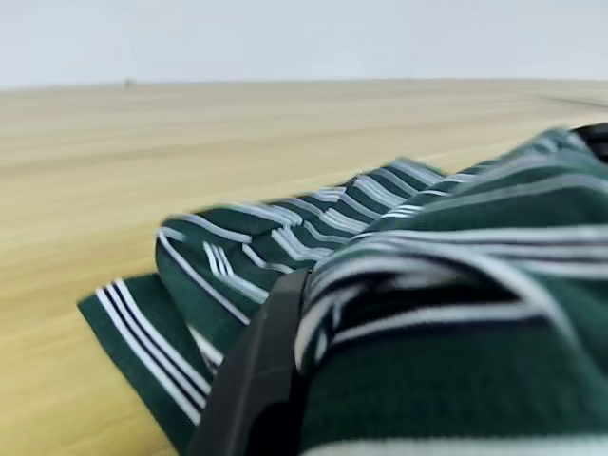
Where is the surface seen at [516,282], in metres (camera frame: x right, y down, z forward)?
(0.048, 0.008, 0.066)

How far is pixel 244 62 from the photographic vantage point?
21.99 inches

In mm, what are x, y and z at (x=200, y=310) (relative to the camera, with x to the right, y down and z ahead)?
(-44, 26, 117)

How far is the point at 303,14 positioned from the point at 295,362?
0.689m

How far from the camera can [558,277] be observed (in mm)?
75

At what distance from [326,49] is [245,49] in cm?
17.6

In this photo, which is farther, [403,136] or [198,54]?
[198,54]

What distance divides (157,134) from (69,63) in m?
0.302

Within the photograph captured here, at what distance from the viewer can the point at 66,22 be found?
425 mm

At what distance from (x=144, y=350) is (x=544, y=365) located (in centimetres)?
11.8

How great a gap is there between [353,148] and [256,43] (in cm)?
38.0

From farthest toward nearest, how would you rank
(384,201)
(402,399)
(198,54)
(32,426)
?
(198,54) > (384,201) > (32,426) > (402,399)

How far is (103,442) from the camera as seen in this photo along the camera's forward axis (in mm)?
94

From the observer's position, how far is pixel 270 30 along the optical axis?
1.802ft

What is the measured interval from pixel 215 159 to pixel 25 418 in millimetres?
237

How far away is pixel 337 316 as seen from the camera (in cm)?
7.3

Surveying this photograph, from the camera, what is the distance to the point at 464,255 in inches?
2.92

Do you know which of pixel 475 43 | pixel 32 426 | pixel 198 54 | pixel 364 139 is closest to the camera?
pixel 32 426

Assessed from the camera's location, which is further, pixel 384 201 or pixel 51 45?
pixel 51 45

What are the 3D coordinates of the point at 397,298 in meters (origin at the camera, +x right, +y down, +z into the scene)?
(0.022, 0.013, 0.071)

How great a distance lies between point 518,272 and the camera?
0.231 ft

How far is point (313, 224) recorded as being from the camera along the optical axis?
179 mm

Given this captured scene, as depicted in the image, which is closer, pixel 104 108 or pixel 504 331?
pixel 504 331
